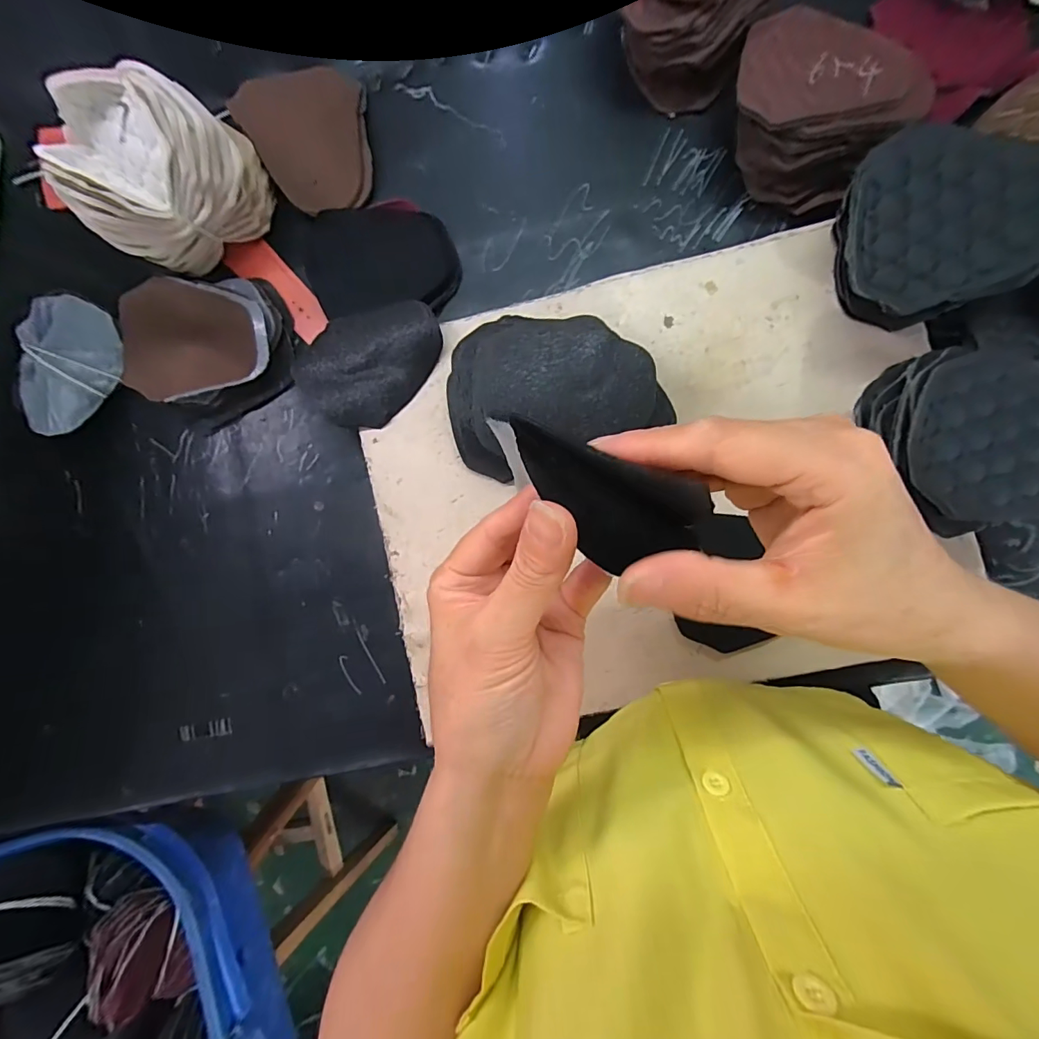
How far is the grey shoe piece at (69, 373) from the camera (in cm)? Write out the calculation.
Opposite edges: (66, 293), (66, 434)
Physical size ≈ 10.6 cm
Size in the image = 434 − 293 = 141 px
Focal length ≈ 460 px
Distance = focal length × physical size / size in the image = 460 × 10.6 / 141 = 34.6 cm
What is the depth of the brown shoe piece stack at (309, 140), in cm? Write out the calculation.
Opposite edges: (313, 67), (314, 215)
Physical size ≈ 11.1 cm
Size in the image = √((314 − 313)² + (215 − 67)²) = 148 px
Distance = focal length × physical size / size in the image = 460 × 11.1 / 148 = 34.5 cm
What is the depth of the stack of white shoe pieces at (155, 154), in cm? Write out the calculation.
Opposite edges: (52, 74), (258, 240)
Physical size ≈ 17.5 cm
Size in the image = √((258 − 52)² + (240 − 74)²) = 265 px
Distance = focal length × physical size / size in the image = 460 × 17.5 / 265 = 30.4 cm
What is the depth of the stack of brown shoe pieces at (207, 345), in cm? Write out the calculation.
Opposite edges: (122, 354), (294, 354)
Physical size ≈ 13.0 cm
Size in the image = 294 − 122 = 172 px
Distance = focal length × physical size / size in the image = 460 × 13.0 / 172 = 34.8 cm
